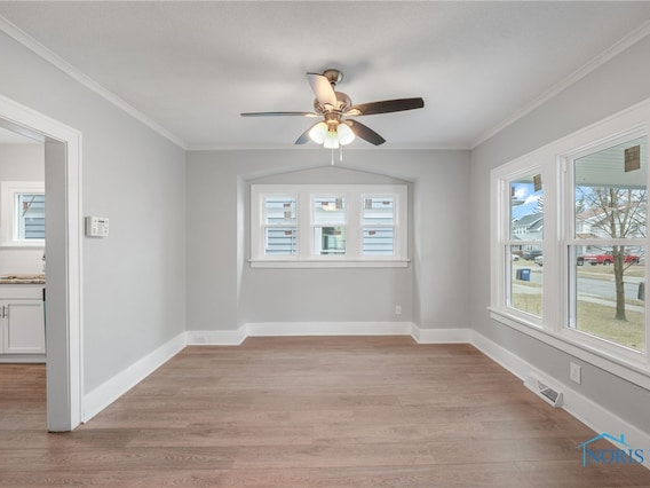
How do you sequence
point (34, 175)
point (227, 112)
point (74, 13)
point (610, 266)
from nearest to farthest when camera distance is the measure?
point (74, 13) → point (610, 266) → point (227, 112) → point (34, 175)

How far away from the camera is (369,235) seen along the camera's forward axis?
15.5 feet

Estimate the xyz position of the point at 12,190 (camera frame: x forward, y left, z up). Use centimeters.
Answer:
(419, 380, 65)

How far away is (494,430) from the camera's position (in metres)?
2.24

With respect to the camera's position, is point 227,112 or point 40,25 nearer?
point 40,25

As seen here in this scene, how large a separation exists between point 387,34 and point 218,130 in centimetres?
228

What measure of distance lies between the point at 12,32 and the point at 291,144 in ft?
8.47

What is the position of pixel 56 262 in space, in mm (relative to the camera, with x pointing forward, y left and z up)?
(2313, 1810, -127)

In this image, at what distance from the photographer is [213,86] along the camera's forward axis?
2596 millimetres

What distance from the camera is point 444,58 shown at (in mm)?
2150

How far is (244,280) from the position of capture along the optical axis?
15.2 ft

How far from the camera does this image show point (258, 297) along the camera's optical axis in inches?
184

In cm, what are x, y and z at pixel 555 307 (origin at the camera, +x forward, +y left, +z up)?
(259, -186, -51)

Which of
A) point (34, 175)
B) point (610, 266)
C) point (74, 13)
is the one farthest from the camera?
point (34, 175)

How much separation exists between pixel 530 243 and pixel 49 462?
3.94 meters

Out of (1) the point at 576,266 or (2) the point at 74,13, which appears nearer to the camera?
(2) the point at 74,13

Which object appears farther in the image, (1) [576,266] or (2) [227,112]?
(2) [227,112]

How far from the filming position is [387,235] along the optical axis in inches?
186

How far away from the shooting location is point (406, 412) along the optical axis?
249cm

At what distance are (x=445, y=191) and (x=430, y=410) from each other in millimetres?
2699

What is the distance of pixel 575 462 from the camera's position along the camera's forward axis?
1902 mm

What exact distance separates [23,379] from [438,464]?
374cm

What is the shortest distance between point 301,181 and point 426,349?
2749 mm
